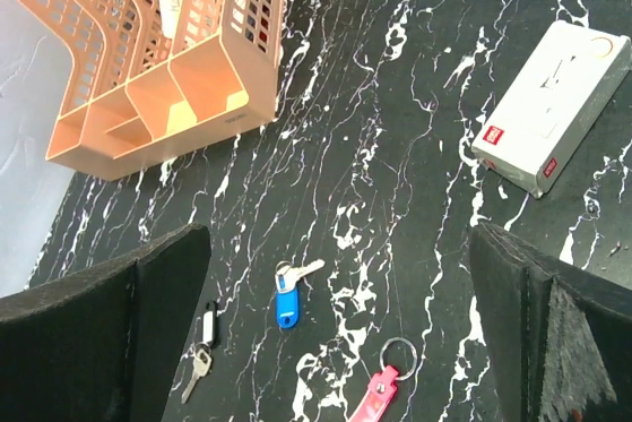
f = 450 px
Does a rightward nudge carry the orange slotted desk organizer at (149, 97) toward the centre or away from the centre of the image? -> Toward the centre
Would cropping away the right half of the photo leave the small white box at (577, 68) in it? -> No
